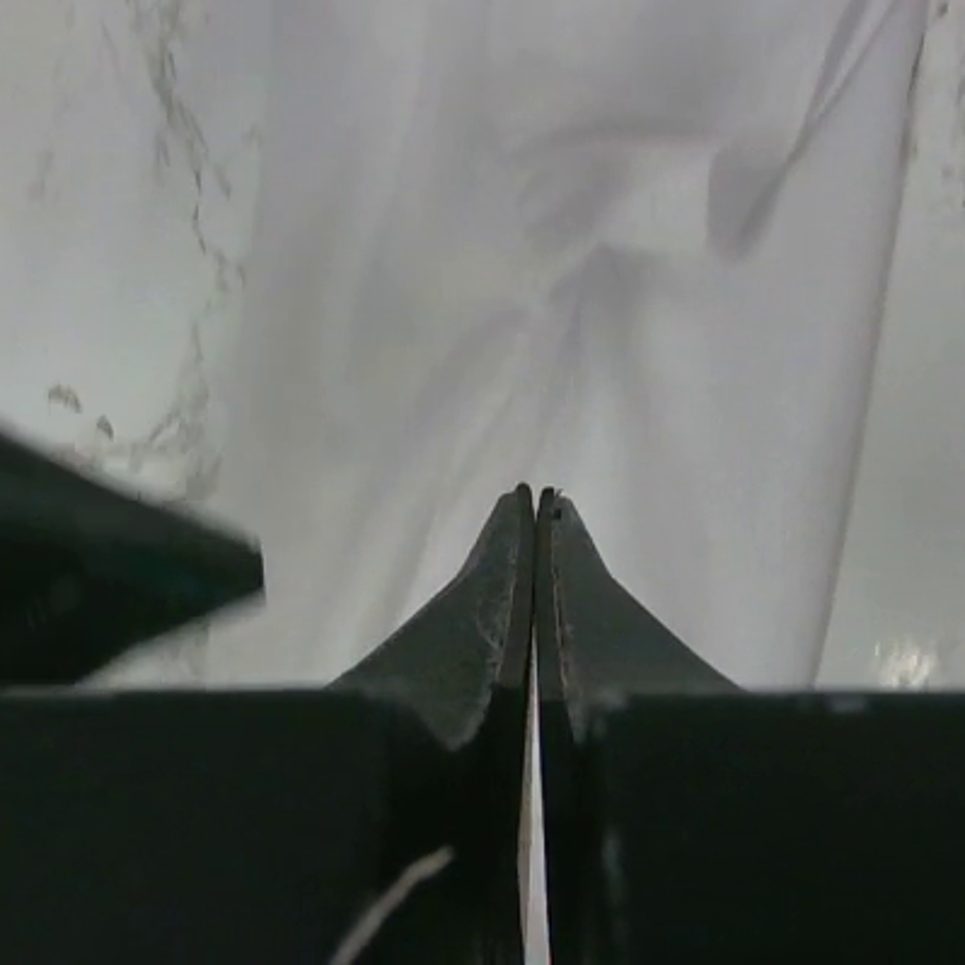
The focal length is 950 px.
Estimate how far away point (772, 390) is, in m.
0.284
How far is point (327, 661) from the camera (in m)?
0.317
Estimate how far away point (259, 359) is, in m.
0.329
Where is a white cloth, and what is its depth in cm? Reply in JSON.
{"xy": [593, 44], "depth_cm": 30.3}
